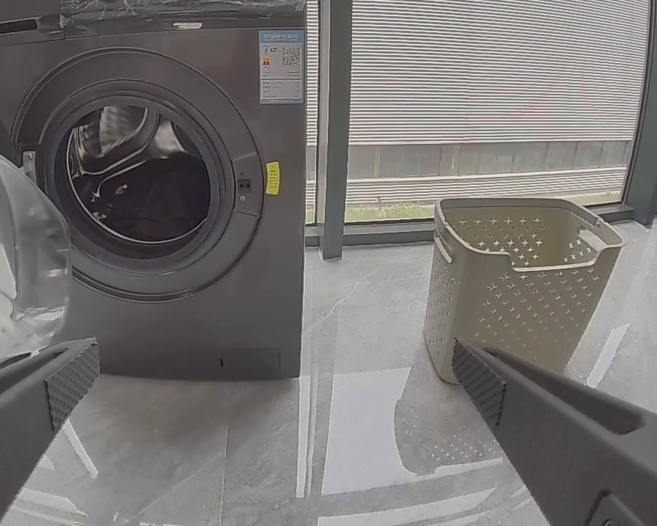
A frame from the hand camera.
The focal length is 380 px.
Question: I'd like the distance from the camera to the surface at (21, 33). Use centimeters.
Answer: approximately 38.8 cm

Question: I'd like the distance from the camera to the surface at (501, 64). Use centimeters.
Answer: approximately 115.0 cm

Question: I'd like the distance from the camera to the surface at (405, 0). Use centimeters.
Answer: approximately 98.1 cm

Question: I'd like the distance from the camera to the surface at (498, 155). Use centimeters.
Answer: approximately 134.0 cm

